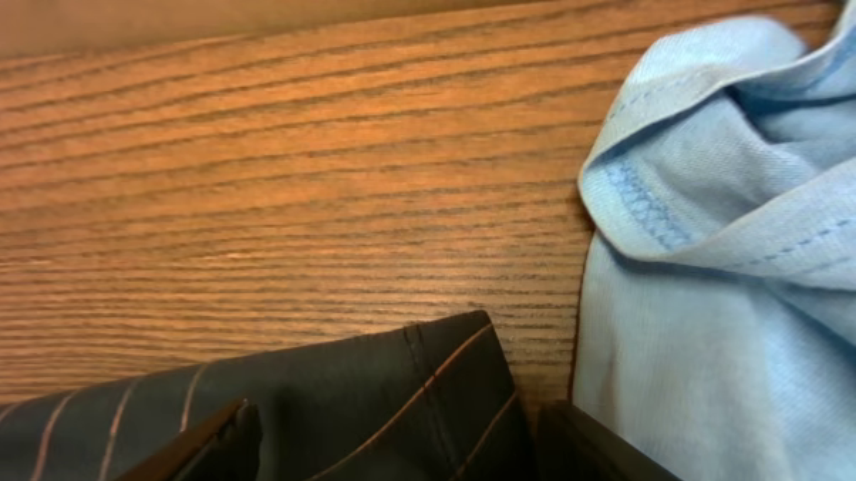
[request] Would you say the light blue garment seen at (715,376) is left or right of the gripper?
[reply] right
